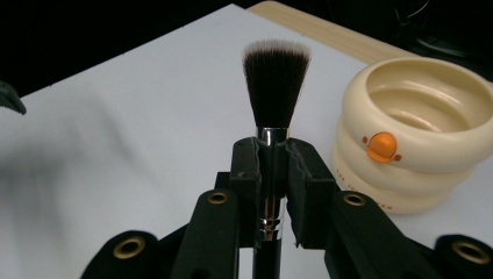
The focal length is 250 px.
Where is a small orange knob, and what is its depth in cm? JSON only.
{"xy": [383, 145], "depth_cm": 16.1}
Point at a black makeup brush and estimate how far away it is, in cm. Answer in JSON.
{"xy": [276, 59], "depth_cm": 8.1}
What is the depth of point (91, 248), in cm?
23.4
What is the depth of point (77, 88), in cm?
39.8
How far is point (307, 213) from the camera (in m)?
0.070
